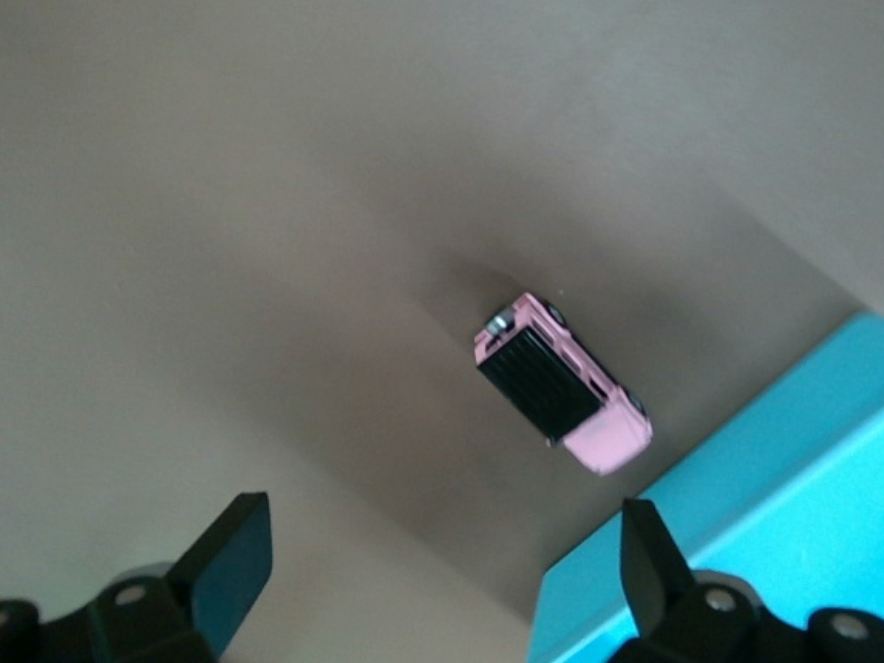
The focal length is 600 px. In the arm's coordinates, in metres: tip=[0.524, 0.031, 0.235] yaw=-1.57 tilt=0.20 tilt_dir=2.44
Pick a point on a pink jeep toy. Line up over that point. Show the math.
Pink jeep toy: at (526, 350)
Where the gripper would land: (518, 288)
Error right in the picture ≈ 0.009 m
Error up in the picture ≈ -0.021 m
Picture right, in the arm's axes = (cos(yaw), sin(yaw)) = (cos(-1.57), sin(-1.57)) = (0.001, -1.000)
Picture up, in the arm's axes = (-sin(yaw), cos(yaw)) = (1.000, 0.001)
Move = error right × picture right + error up × picture up = 0.009 × (0.001, -1.000) + (-0.021) × (1.000, 0.001) = (-0.021, -0.009) m
New position = tip + move = (0.524, 0.031) + (-0.021, -0.009) = (0.503, 0.022) m
Distance to move = √((-0.021)² + (-0.009)²) = 0.023 m
Lined up before the move (within 0.02 m)? 0.023 ≥ 0.02, so no
